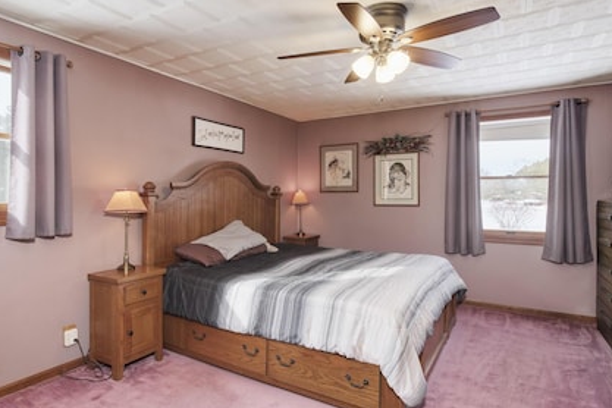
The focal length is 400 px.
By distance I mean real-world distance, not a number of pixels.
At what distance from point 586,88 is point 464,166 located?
1420 millimetres

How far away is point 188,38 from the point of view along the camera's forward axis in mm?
2947

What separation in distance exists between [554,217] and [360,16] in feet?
11.4

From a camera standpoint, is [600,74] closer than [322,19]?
No

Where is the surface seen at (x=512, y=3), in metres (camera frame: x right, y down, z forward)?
(1.27, -1.24, 2.48)

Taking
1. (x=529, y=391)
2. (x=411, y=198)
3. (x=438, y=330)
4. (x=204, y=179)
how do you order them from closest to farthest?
(x=529, y=391)
(x=438, y=330)
(x=204, y=179)
(x=411, y=198)

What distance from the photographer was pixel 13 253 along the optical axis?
2673 millimetres

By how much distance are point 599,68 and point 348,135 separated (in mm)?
2865

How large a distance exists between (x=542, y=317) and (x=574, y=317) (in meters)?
0.29

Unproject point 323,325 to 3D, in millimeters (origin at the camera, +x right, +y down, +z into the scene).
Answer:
(103, 756, 2583)

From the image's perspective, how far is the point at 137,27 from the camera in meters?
2.74

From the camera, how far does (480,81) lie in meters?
4.10

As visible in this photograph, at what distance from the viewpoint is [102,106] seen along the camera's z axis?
3.22 metres

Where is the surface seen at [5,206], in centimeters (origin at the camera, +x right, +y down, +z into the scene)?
(-203, 1, 261)

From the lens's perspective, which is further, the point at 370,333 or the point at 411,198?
the point at 411,198

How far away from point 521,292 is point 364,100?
2829 millimetres

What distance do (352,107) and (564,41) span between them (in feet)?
8.26

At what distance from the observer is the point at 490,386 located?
2967 mm

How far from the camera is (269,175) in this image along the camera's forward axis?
548cm

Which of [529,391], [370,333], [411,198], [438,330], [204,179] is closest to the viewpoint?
[370,333]

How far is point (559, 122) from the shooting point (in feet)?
14.2

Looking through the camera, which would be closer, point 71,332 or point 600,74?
point 71,332

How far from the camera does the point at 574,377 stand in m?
3.12
